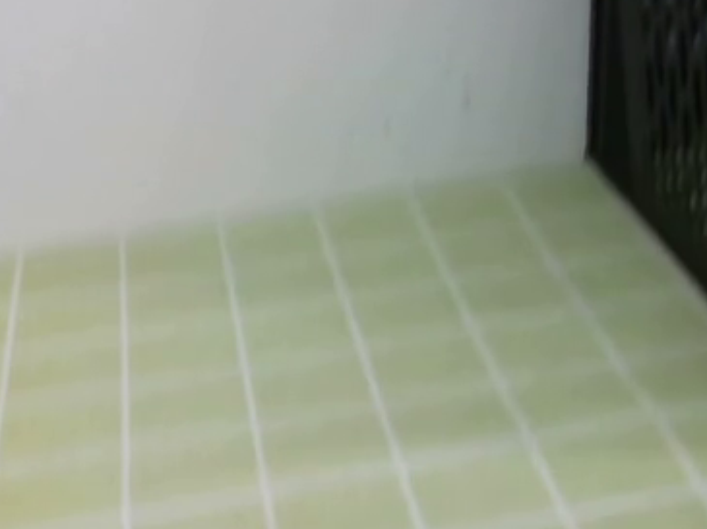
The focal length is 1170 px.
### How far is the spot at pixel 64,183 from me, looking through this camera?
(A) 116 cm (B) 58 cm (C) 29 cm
B

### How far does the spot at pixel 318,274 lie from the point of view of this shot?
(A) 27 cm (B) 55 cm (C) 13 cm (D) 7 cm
B

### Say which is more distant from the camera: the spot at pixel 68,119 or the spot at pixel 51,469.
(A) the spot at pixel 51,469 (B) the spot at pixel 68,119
B

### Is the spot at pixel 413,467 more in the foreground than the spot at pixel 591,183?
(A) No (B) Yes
B

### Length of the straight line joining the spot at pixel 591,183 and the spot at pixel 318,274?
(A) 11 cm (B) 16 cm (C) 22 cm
B

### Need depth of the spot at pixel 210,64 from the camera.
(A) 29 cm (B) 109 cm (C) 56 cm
C

